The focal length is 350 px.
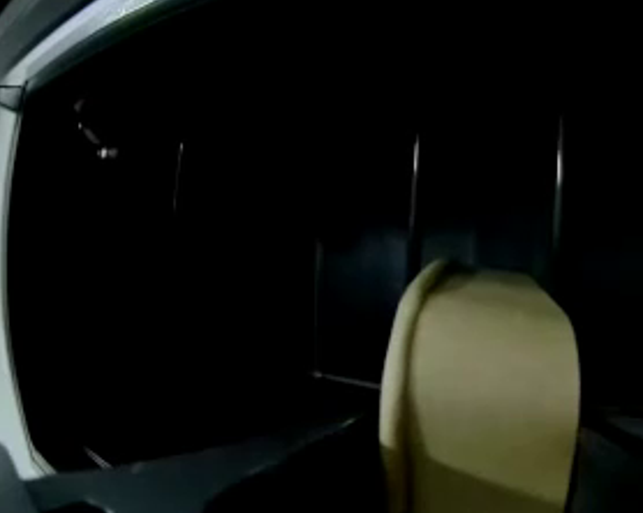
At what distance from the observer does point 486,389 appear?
0.260 feet

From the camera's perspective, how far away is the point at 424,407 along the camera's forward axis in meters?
0.086

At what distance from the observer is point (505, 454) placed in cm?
7.4

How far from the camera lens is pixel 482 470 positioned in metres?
0.077

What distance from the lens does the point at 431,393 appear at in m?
0.086

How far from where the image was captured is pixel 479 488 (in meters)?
0.077
